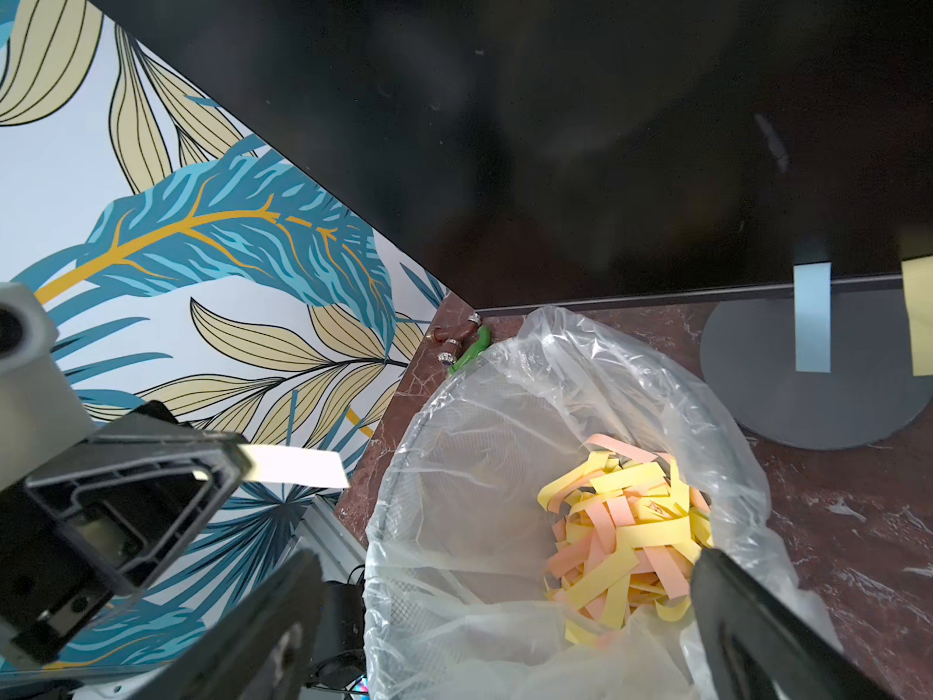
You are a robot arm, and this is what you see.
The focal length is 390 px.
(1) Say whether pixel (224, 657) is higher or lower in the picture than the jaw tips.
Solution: Lower
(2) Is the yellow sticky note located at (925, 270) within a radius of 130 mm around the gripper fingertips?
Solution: No
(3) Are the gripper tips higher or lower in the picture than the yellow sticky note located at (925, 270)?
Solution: Lower
